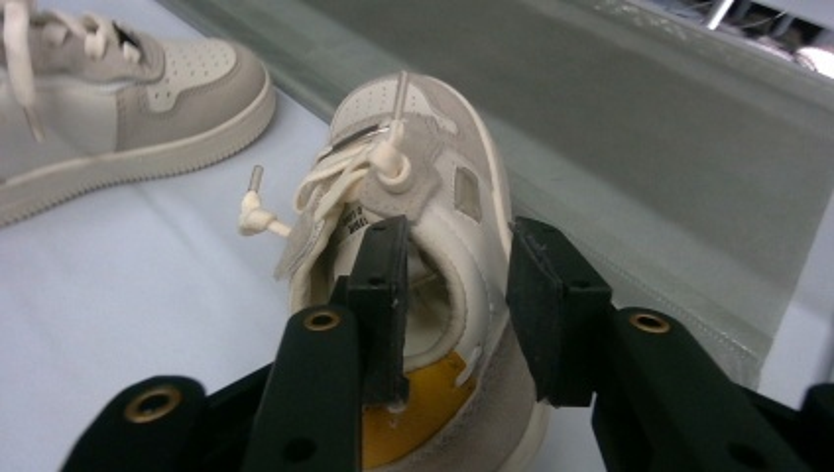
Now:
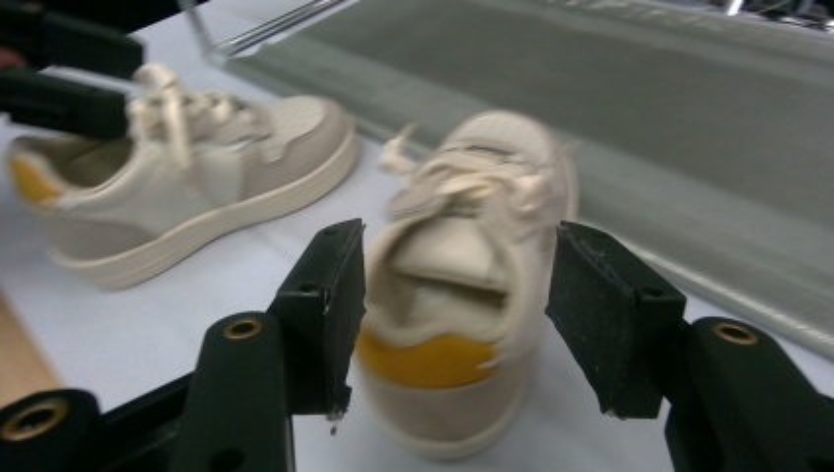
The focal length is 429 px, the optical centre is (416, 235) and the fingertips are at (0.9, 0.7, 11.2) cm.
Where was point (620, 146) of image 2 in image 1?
[558, 147]
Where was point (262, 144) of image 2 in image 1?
[147, 89]
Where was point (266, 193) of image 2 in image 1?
[153, 147]
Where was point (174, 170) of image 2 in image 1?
[12, 104]
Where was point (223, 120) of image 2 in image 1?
[100, 53]
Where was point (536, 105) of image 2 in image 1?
[482, 89]
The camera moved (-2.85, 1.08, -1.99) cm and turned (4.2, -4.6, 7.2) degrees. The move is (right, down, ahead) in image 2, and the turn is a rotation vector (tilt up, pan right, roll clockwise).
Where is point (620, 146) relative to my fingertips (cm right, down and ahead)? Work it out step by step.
In image 1: (558, 147)
Lens distortion: small
With the camera's turn undone = (558, 147) rotated by (-4.2, 4.6, -7.2) degrees = (584, 158)
Disparity in x = 584 - 620 = -36 px
Pixels from centre = 584 - 416 = 168 px
Depth = (focal length · move right - pixels from centre · move ahead) / disparity = (429 · (-2.85) - 168 · (-1.99)) / (-36) = (-1222.65 - (-334.32)) / (-36) = -888.33 / (-36) = 24.7 cm
Right of the camera = (x - centre x) · depth / focal length = (620 - 416) · 24.7 / 429 = 11.7 cm
Down from the camera = (y - centre y) · depth / focal length = (146 - 235) · 24.7 / 429 = -5.1 cm
From the fingertips = (right, down, depth) - fingertips = (11.7, -5.1, 24.7) - (0.9, 0.7, 11.2) = (10.8, -5.8, 13.5) cm
Would closing now pinch that exact spot? no
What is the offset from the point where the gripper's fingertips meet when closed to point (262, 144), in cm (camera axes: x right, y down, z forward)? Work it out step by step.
In image 1: (147, 89)
Lens distortion: small
With the camera's turn undone = (147, 89) rotated by (-4.2, 4.6, -7.2) degrees = (184, 159)
Disparity in x = 184 - 262 = -78 px
Pixels from centre = 184 - 416 = -232 px
Depth = (focal length · move right - pixels from centre · move ahead) / disparity = (429 · (-2.85) - (-232) · (-1.99)) / (-78) = (-1222.65 - 461.68) / (-78) = -1684.33 / (-78) = 21.6 cm
Right of the camera = (x - centre x) · depth / focal length = (262 - 416) · 21.6 / 429 = -7.8 cm
Down from the camera = (y - centre y) · depth / focal length = (144 - 235) · 21.6 / 429 = -4.6 cm
From the fingertips = (right, down, depth) - fingertips = (-7.8, -4.6, 21.6) - (0.9, 0.7, 11.2) = (-8.7, -5.3, 10.4) cm
Would closing now pinch that exact spot? no
